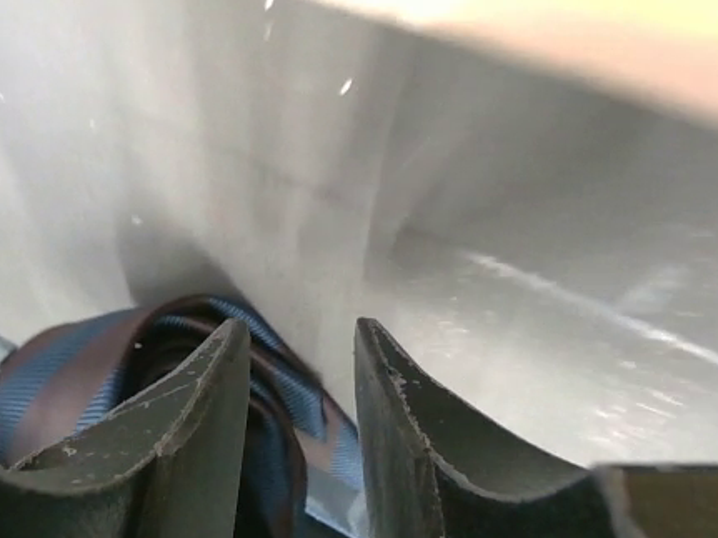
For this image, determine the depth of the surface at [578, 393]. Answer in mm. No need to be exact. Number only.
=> 154
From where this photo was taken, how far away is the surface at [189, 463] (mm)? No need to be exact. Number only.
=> 76
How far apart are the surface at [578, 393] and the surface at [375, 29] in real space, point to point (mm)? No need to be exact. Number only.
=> 94
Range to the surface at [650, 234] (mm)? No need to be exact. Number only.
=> 117
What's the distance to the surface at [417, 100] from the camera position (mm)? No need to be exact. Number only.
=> 119
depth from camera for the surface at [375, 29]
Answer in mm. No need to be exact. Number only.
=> 112
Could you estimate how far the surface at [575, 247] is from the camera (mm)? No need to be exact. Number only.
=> 126
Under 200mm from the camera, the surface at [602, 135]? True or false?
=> true
